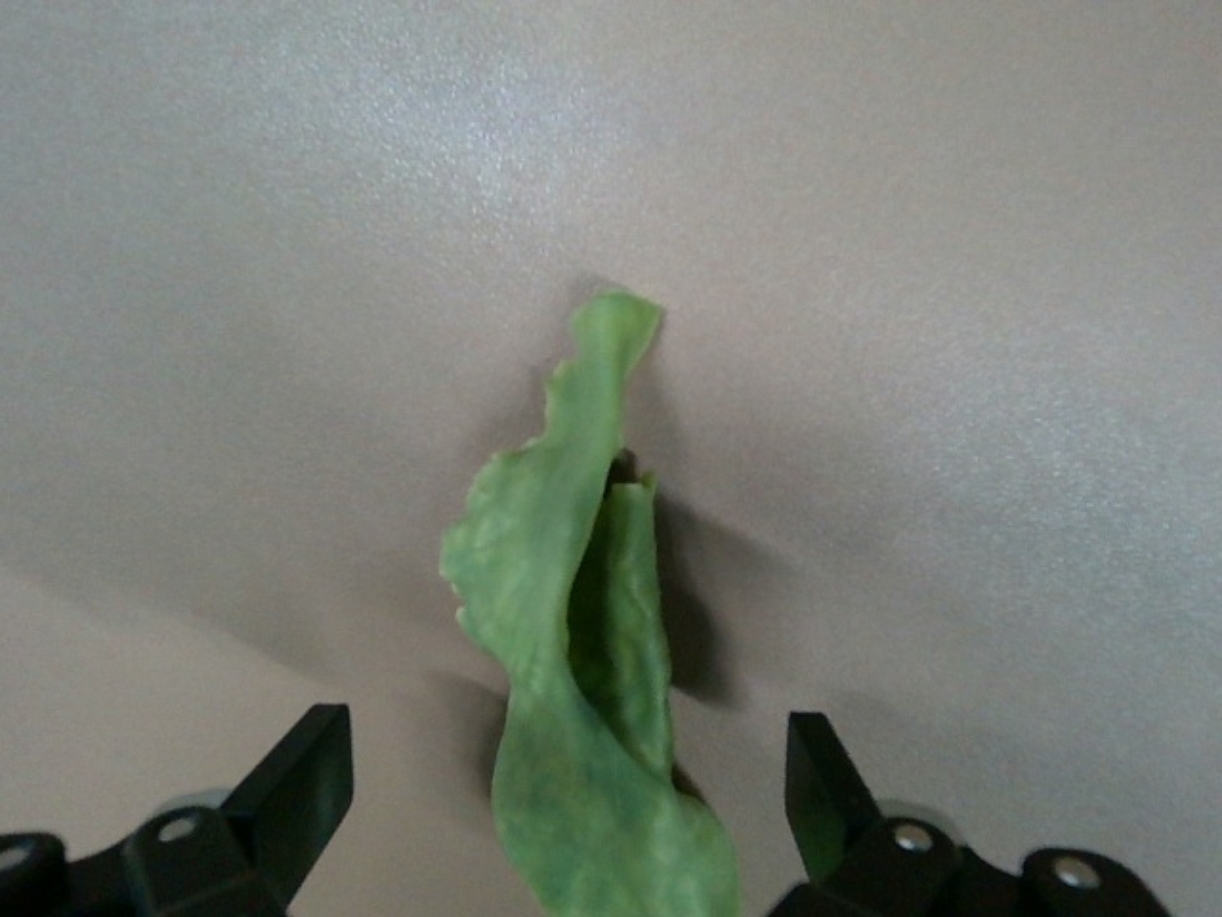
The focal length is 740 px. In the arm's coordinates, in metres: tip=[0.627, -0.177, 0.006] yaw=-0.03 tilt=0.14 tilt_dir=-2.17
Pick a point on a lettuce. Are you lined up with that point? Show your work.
Lettuce: at (583, 709)
Spot straight below the gripper: (570, 746)
Gap right in the image ≈ 0.007 m
Gap up in the image ≈ 0.024 m
Image right, in the arm's axes = (cos(yaw), sin(yaw)) = (cos(-0.03), sin(-0.03)) = (1.000, -0.030)
Image up, in the arm's axes = (-sin(yaw), cos(yaw)) = (0.030, 1.000)
Move = gap right × image right + gap up × image up = 0.007 × (1.000, -0.030) + 0.024 × (0.030, 1.000) = (0.008, 0.024) m
Goal = tip + move = (0.627, -0.177) + (0.008, 0.024) = (0.635, -0.153) m
Length of the move = √(0.008² + 0.024²) = 0.025 m
Lined up (within 0.02 m)? 0.025 ≥ 0.02, so no
